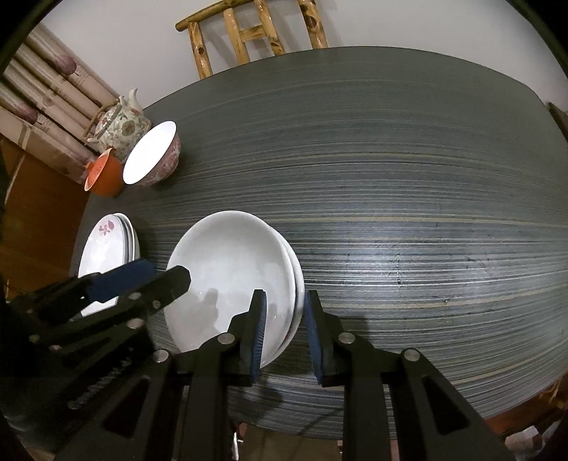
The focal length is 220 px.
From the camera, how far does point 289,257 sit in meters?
0.129

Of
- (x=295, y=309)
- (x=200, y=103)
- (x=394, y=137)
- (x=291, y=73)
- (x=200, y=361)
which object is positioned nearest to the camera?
(x=200, y=361)

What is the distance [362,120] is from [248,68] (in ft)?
0.970

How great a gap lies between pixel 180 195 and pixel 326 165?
7.64 inches

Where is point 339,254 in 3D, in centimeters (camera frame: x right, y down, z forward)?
(4.9, 1.2, 18.9)

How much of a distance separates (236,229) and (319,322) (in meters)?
0.089

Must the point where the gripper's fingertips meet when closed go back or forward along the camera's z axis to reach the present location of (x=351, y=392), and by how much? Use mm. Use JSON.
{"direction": "back", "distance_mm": 78}

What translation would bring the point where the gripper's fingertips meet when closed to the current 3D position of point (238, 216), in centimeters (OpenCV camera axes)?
(-3.1, -5.2, 1.6)

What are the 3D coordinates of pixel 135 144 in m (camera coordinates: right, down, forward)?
(-0.318, -0.207, 0.358)

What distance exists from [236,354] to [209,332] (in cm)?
9.0

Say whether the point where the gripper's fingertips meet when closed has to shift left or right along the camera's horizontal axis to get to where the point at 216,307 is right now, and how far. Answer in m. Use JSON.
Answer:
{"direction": "left", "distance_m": 0.052}

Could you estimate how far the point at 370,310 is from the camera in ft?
0.549

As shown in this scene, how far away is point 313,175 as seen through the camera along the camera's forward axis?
0.727 feet

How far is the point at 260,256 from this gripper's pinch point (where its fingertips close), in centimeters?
3.7

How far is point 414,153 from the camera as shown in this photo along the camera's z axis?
19.6cm

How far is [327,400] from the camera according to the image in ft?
0.497

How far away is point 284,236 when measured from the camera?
0.211 meters

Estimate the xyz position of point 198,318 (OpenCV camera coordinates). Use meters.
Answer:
(-0.065, 0.061, 0.154)

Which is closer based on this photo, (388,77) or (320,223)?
(320,223)

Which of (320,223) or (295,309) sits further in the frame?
(320,223)

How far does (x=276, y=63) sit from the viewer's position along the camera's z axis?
1.076 ft

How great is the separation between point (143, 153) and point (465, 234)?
0.449 m

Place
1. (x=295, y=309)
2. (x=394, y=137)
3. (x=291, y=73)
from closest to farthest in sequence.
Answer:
(x=295, y=309) → (x=394, y=137) → (x=291, y=73)

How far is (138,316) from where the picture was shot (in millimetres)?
79

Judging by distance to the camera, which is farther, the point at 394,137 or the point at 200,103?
the point at 200,103

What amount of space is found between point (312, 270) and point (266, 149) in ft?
0.515

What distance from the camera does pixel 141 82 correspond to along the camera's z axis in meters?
0.557
